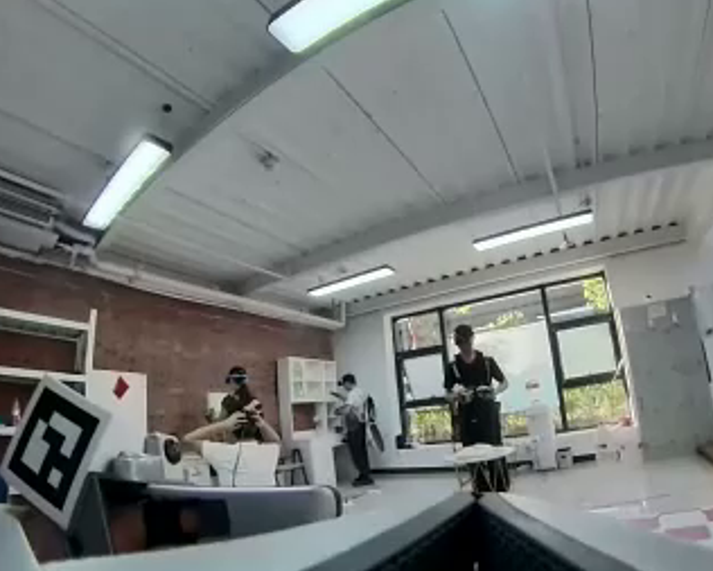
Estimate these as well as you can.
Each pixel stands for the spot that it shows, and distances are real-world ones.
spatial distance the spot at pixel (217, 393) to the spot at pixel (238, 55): 12.1 feet.
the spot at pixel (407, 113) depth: 7.3 feet.
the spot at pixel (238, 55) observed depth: 6.0 feet.
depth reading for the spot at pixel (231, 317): 15.8 feet.
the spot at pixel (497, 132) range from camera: 7.4 feet.
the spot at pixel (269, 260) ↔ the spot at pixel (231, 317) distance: 3.4 feet.
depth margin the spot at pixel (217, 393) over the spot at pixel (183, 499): 13.5 feet.
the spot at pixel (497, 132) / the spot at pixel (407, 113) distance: 2.2 feet.
